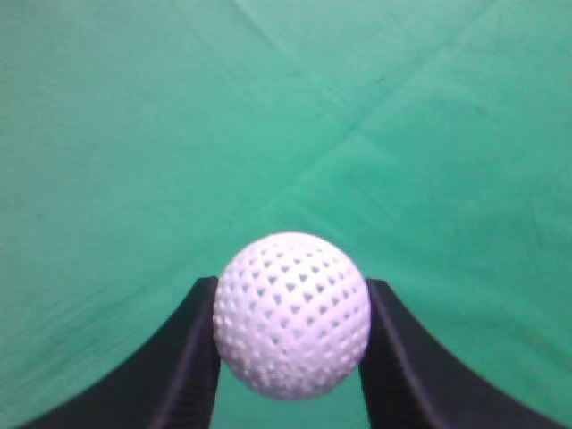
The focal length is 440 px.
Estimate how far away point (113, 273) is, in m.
0.230
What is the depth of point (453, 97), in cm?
25.4
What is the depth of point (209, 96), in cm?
24.7
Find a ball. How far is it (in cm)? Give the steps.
Position in the image: (290, 317)
Endpoints: (291, 232), (291, 399)
Span in pixels = 399 - 232 = 167 px
Actual span ≈ 3.6 cm
Distance = focal length · actual span / span in pixels = 440 · 3.6 / 167 = 9.5 cm
